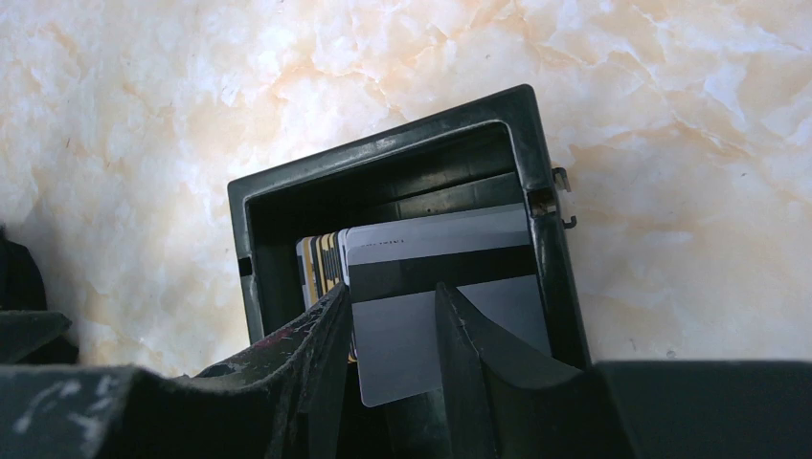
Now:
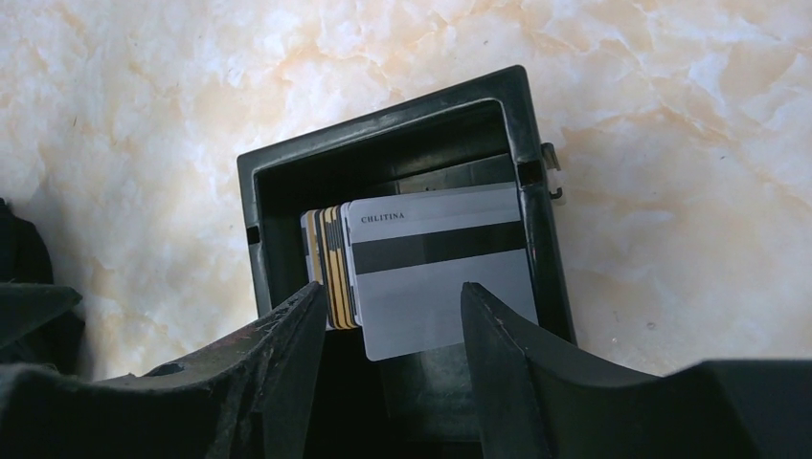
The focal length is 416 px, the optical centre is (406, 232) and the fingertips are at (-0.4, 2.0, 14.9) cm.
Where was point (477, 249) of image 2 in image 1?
[483, 274]
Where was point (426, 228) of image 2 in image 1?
[429, 251]
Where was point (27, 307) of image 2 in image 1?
[16, 334]
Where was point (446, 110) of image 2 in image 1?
[448, 133]
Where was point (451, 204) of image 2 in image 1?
[455, 228]
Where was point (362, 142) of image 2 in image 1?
[359, 167]
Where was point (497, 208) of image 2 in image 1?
[504, 231]
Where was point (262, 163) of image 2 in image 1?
[254, 190]
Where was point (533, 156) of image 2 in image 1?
[544, 182]
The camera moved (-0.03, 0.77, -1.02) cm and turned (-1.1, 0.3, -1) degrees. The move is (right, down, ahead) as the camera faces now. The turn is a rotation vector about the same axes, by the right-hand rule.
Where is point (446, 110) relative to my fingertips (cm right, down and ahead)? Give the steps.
Same point in image 1: (448, 133)
Lens distortion: small
With the camera's turn undone = (448, 133) rotated by (1.1, -0.3, 1) degrees = (448, 125)
Parallax in y = 125 − 110 = 15 px
Pixels from centre = 125 − 232 = -107 px
Depth = (focal length × move down − pixels from centre × move ahead) / parallax = (416 × 0.77 − (-107) × (-1.02)) / 15 = (320.32 − 109.14) / 15 = 211.18 / 15 = 14.1 cm
Right of the camera = (x − centre x) × depth / focal length = (446 − 406) × 14.1 / 416 = 1.4 cm
Down from the camera = (y − centre y) × depth / focal length = (110 − 232) × 14.1 / 416 = -4.1 cm
From the fingertips = (right, down, depth) − fingertips = (1.4, -4.1, 14.1) − (-0.4, 2.0, 14.9) = (1.8, -6.1, -0.8) cm
Would the fingertips close on that exact spot? no
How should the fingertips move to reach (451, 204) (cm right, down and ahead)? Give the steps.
Same point in image 1: (455, 228)
Lens distortion: small
With the camera's turn undone = (455, 228) rotated by (1.1, -0.3, 1) degrees = (453, 221)
Parallax in y = 221 − 204 = 17 px
Pixels from centre = 221 − 232 = -11 px
Depth = (focal length × move down − pixels from centre × move ahead) / parallax = (416 × 0.77 − (-11) × (-1.02)) / 17 = (320.32 − 11.22) / 17 = 309.1 / 17 = 18.2 cm
Right of the camera = (x − centre x) × depth / focal length = (451 − 406) × 18.2 / 416 = 2.0 cm
Down from the camera = (y − centre y) × depth / focal length = (204 − 232) × 18.2 / 416 = -1.2 cm
From the fingertips = (right, down, depth) − fingertips = (2.0, -1.2, 18.2) − (-0.4, 2.0, 14.9) = (2.4, -3.2, 3.3) cm
Would the fingertips close on that exact spot? no
